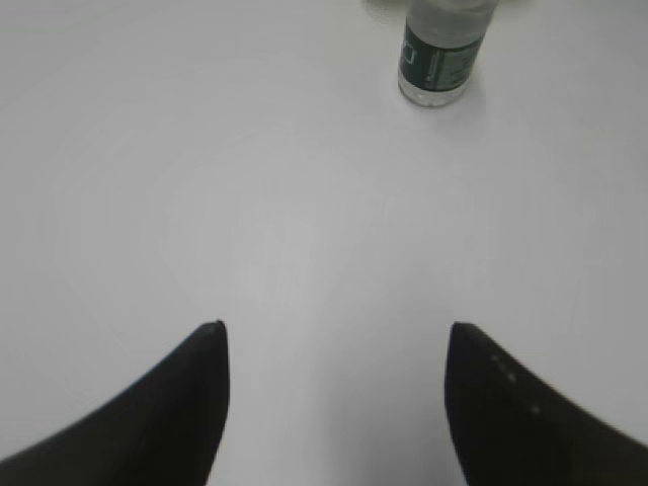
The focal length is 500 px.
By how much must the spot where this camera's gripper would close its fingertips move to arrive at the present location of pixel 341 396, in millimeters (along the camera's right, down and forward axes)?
(10, 84, 217)

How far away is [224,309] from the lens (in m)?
0.36

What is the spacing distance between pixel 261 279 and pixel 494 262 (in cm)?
17.3

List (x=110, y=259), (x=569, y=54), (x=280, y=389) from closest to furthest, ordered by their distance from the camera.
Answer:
(x=280, y=389) < (x=110, y=259) < (x=569, y=54)

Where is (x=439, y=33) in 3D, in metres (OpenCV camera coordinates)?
(0.079, -0.131, 0.344)

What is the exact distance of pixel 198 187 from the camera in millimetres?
401

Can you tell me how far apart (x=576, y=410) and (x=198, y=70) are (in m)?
0.43

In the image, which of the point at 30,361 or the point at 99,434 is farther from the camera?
the point at 30,361

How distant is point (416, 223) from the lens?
382 mm

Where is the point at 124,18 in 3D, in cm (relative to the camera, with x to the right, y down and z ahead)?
(-18.7, -19.3, 46.9)

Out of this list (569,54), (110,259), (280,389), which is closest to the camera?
(280,389)

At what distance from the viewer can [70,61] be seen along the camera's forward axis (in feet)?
1.49

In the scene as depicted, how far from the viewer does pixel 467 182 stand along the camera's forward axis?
39.3 cm

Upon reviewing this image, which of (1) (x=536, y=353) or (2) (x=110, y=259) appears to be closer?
(1) (x=536, y=353)

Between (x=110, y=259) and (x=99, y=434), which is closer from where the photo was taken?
(x=99, y=434)

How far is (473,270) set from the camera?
367 mm

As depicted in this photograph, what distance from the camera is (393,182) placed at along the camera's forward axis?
15.58 inches

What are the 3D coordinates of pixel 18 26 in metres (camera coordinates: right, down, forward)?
(-0.287, -0.186, 0.471)

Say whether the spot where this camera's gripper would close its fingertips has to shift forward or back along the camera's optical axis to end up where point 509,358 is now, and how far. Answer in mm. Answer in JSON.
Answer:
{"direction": "back", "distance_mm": 22}

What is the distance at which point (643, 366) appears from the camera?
33.7 cm

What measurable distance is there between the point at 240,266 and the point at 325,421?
12.6 cm

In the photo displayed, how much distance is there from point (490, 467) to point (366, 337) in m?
0.26

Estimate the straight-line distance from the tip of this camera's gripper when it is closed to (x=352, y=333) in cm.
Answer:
23.8

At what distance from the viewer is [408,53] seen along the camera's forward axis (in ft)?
1.24

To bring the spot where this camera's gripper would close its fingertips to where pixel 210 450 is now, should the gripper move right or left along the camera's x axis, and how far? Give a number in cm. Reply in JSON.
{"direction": "left", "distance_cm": 2.7}

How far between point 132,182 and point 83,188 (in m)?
0.04

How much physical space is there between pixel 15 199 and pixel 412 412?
0.35 m
